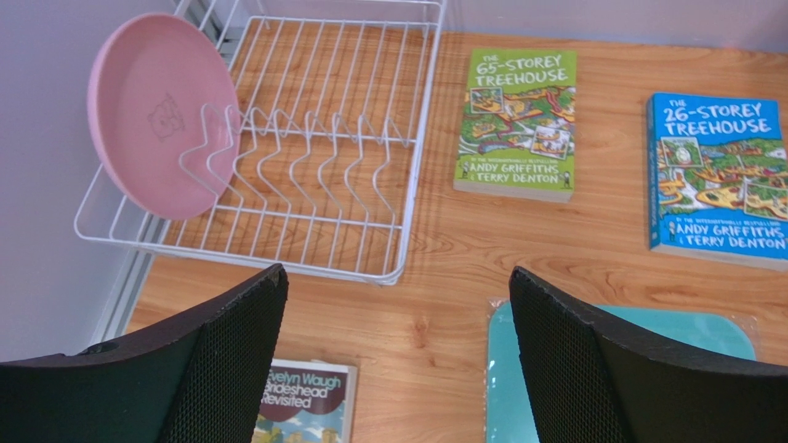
Operator: Suppose the left side of the image were blacked out. Would the part of the pink plate at [160, 74] be hidden?
Robot: yes
Operator: Scanning this image left to right, as in English, would you reach the pink plate at [160, 74] after or before the centre?
Robot: before
